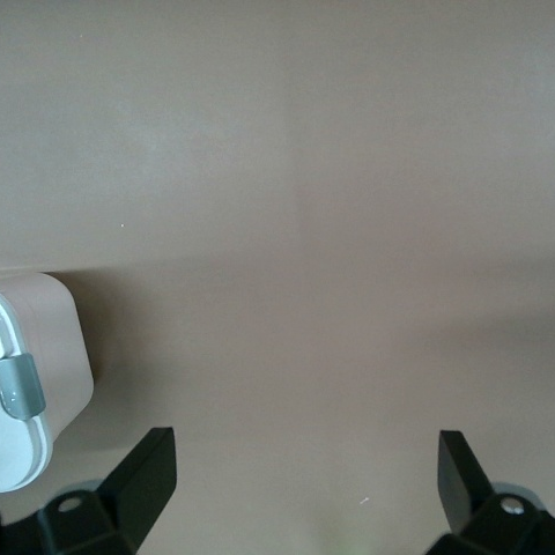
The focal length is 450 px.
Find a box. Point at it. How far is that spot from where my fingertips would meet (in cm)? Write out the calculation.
Where the fingertips would meet: pixel (312, 442), depth ≈ 16.4 cm
Box: pixel (21, 382), depth ≈ 43.4 cm
Ahead = object depth − fingertip depth = 43.4 − 16.4 = 27.0 cm
Right of the fingertips ≈ -30.3 cm
Down from the fingertips ≈ 4.1 cm
Total distance = √(ahead² + right² + down²) = √(27.0² + (-30.3)² + 4.1²) = 40.8 cm
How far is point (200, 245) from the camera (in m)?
0.563
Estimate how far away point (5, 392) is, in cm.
43.1
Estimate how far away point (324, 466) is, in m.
0.628
